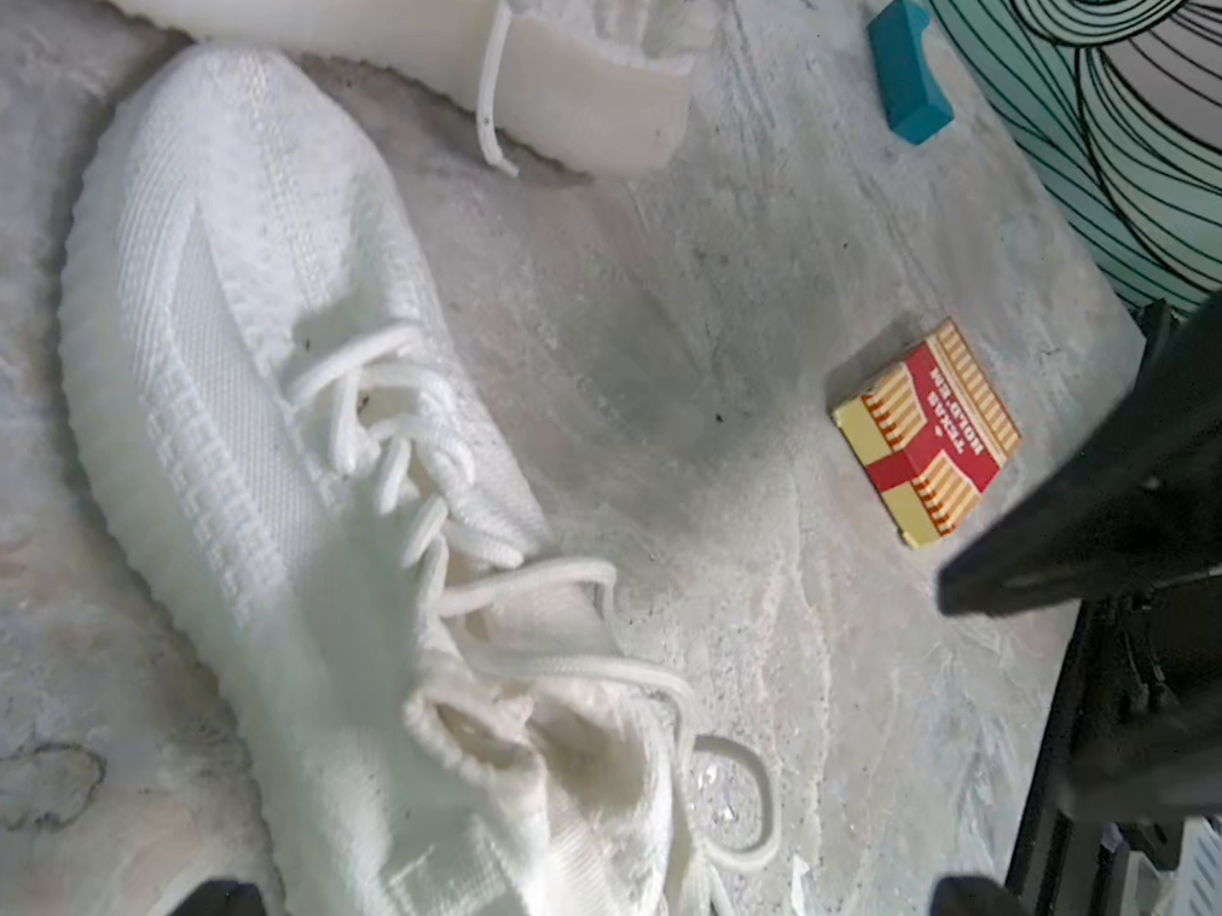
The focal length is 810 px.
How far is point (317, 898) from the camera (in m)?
0.165
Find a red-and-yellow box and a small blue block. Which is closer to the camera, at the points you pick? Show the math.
Red-and-yellow box: pixel (928, 427), depth ≈ 35.2 cm
Small blue block: pixel (920, 109), depth ≈ 45.4 cm
Depths: 35.2 < 45.4
Closer to the camera: red-and-yellow box
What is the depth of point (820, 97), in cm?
43.2
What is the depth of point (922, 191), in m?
0.465
